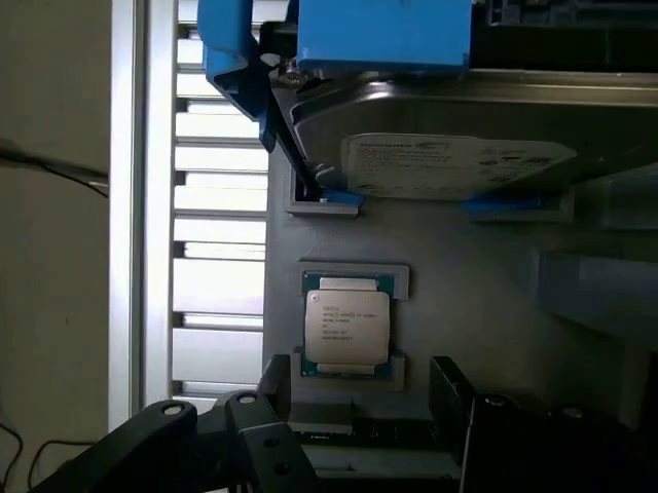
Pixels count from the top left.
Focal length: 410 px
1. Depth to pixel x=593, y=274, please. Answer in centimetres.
16.1 cm.
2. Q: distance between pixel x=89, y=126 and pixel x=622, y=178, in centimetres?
122.2 cm.
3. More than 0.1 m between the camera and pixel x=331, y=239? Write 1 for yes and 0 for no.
1
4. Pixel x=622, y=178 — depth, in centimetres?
20.1 cm.
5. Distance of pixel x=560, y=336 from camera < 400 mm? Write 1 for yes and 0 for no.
1
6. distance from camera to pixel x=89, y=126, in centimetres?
108.2 cm.
